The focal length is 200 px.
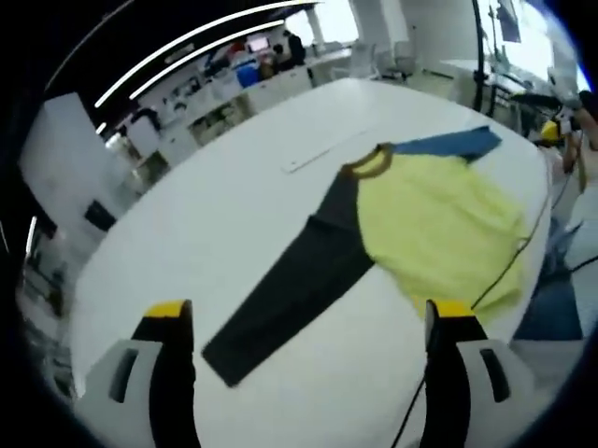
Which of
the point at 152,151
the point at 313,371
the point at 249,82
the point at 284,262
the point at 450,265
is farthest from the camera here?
the point at 249,82

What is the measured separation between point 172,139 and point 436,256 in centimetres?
236.6

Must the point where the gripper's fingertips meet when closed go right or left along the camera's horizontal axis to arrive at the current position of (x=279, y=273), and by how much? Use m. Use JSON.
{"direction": "left", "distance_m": 0.042}

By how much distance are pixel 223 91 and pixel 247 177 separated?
200.0 centimetres

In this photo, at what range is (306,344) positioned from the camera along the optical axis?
0.768ft

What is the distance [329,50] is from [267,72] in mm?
2337

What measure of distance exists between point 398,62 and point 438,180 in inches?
139.00

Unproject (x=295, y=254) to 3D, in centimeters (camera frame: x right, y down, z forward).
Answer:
(-1.9, 5.9, 33.0)

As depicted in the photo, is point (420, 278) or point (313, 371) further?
point (420, 278)

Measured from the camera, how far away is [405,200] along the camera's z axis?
0.334m

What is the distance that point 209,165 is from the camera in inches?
26.46

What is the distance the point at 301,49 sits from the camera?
3109 mm

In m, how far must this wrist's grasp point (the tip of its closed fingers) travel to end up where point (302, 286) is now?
0.174

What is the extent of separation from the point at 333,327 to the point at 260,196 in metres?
0.331

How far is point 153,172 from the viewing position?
2.263m

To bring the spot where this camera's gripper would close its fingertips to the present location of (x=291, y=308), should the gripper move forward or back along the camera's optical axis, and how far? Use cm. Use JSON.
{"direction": "forward", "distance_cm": 14.7}

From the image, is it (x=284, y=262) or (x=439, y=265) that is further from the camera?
(x=284, y=262)

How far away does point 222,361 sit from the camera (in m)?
0.233

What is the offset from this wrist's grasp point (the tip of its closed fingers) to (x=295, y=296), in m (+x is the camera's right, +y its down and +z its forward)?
(-0.015, 0.066, 0.158)

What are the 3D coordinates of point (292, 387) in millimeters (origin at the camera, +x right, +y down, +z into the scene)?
(-19, 228, 195)

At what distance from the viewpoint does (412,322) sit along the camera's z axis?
0.695 feet

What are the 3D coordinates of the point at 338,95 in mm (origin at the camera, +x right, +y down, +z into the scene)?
(147, -574, 789)

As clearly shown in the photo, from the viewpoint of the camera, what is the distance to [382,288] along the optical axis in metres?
0.256

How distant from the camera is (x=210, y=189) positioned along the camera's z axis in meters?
0.556

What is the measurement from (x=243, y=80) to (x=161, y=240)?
2192 mm

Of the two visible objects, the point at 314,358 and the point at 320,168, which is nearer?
the point at 314,358

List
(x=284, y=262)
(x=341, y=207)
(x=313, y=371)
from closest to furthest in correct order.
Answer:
(x=313, y=371) → (x=284, y=262) → (x=341, y=207)
